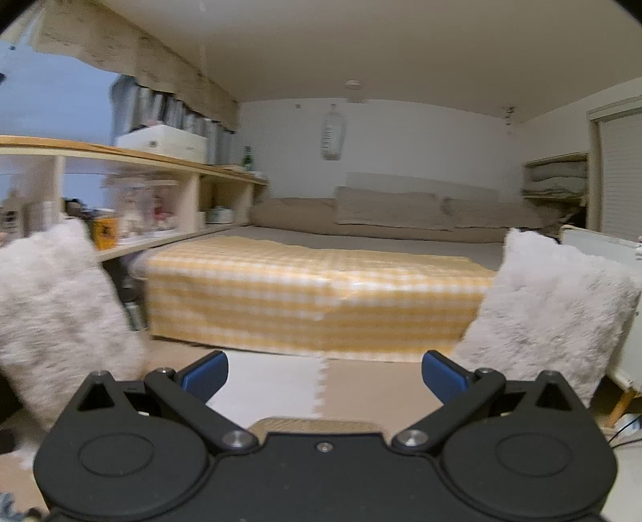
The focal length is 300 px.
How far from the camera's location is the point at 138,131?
0.822m

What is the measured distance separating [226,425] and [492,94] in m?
2.153

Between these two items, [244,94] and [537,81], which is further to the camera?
[244,94]

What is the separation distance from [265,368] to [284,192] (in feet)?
5.400

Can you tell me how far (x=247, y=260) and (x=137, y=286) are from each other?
0.363 metres

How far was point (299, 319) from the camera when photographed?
0.705 metres

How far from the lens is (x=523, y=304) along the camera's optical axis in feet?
1.669

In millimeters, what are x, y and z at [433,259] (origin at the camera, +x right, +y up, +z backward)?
(363, 65, -987)

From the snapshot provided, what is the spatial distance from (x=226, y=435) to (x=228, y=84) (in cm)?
216.3

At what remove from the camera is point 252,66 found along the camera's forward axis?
139.6 cm

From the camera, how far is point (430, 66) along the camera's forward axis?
130.2 centimetres

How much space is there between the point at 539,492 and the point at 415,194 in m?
2.130

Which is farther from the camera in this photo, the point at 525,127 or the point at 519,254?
the point at 525,127

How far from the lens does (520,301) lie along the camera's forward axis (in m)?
0.516

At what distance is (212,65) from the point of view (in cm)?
132.2

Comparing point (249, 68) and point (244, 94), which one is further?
point (244, 94)

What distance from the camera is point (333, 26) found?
101.2 cm

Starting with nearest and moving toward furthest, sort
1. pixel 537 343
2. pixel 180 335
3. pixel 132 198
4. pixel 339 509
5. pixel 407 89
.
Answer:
pixel 339 509 < pixel 537 343 < pixel 180 335 < pixel 132 198 < pixel 407 89

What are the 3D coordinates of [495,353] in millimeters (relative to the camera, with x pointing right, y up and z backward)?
(348, -157, -537)

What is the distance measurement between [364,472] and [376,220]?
1759 mm

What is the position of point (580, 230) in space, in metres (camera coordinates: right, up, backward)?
(0.643, 0.123, -0.549)

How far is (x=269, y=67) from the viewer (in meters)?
1.425

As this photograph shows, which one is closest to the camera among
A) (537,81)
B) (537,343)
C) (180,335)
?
(537,343)
